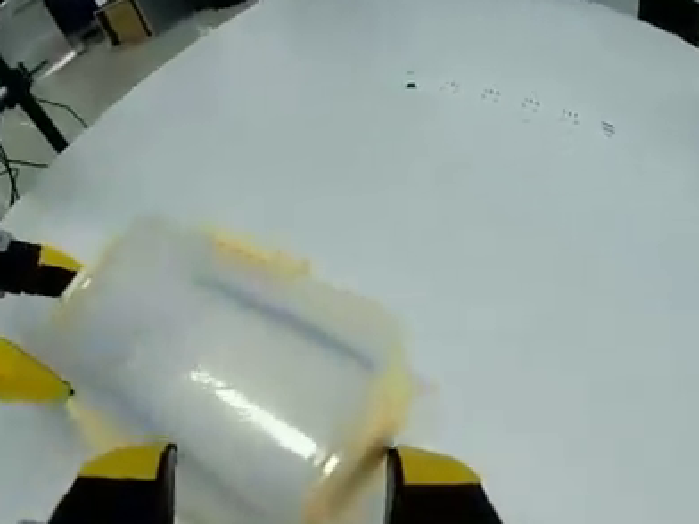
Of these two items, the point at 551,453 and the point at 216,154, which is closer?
the point at 551,453

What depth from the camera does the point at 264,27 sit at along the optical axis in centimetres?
58.8

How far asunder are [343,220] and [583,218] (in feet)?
0.60

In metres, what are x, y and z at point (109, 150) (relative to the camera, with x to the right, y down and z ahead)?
(-0.315, -0.155, 0.413)

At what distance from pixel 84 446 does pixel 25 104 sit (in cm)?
76.8

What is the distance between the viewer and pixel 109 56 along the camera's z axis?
3589 mm

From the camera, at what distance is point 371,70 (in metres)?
0.40

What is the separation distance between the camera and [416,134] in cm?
31.5

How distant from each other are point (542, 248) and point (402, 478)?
0.19 m

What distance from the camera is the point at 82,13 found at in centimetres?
368.4

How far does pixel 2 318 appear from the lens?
0.27 meters

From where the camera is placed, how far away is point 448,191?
0.886ft

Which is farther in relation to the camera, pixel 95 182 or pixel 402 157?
pixel 95 182

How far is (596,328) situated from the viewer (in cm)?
19.2

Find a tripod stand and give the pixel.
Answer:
(8, 79)

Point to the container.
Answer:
(229,371)

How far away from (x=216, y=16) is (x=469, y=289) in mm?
4492

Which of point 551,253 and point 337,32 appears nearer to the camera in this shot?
point 551,253

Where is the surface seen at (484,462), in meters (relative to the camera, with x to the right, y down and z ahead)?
(0.073, 0.099, 0.163)
